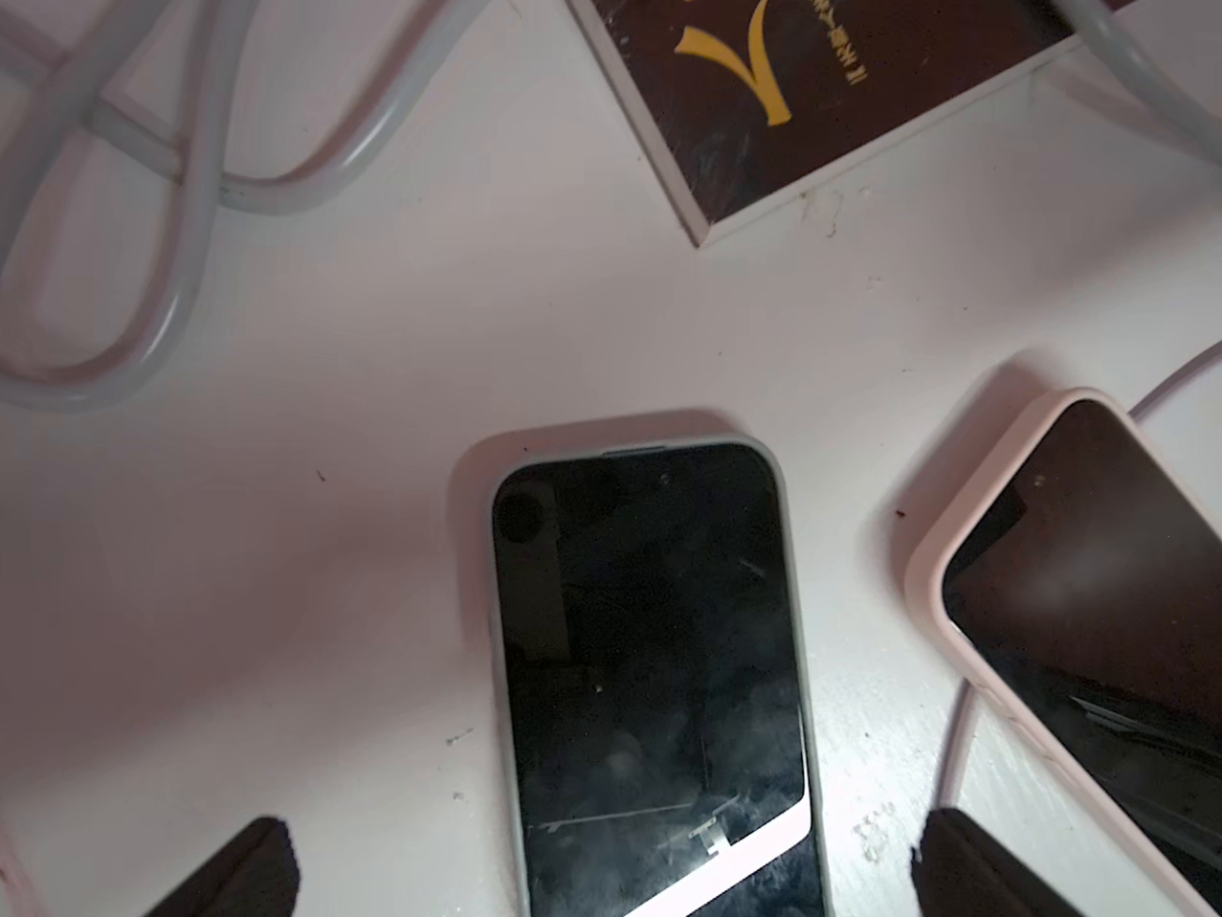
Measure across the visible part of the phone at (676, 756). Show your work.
Real size ≈ 7.2 cm
Edges: (510, 773), (809, 744)
Apparent size = √((809 − 510)² + (773 − 744)²) = 300 px
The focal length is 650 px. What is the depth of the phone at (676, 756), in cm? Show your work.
Depth = focal length × real size / apparent size = 650 × 7.2 / 300 = 15.6 cm
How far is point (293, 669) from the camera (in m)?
0.15
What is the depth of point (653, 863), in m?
0.15
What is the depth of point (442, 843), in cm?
15.0
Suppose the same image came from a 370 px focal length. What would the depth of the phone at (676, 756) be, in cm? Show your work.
Depth = focal length × real size / apparent size = 370 × 7.2 / 300 = 8.9 cm
